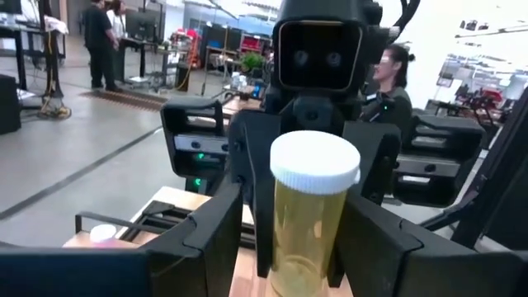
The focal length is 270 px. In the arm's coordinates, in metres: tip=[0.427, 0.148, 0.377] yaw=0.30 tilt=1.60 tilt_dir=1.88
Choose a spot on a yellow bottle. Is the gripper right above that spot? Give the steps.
Yellow bottle: at (314, 161)
Where the gripper would land: (290, 197)
Error right in the picture: about 0.002 m
Error up in the picture: about -0.016 m (measured parallel to the ground, though from here the point appears above the landing spot)
Picture right, in the arm's axes = (cos(yaw), sin(yaw)) = (cos(0.30), sin(0.30)) = (0.955, 0.296)
Picture up, in the arm's axes = (-sin(yaw), cos(yaw)) = (-0.296, 0.955)
Move = error right * picture right + error up * picture up = 0.002 * (0.955, 0.296) + (-0.016) * (-0.296, 0.955) = (0.007, -0.015) m
Target = tip + move = (0.427, 0.148) + (0.007, -0.015) = (0.434, 0.133) m
Length of the move = sqrt(0.007^2 + (-0.015)^2) = 0.017 m
Lined up (within 0.02 m)? 0.017 < 0.02, so yes
